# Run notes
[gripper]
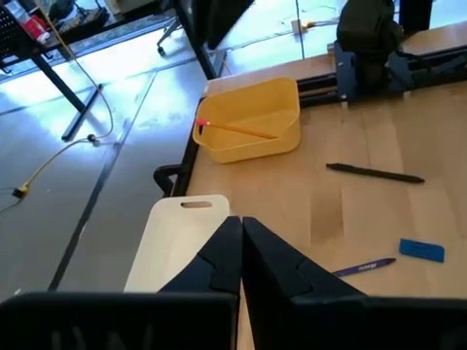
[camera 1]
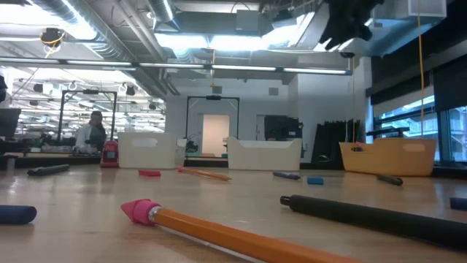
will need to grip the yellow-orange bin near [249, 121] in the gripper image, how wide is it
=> 8.6 in, roughly.
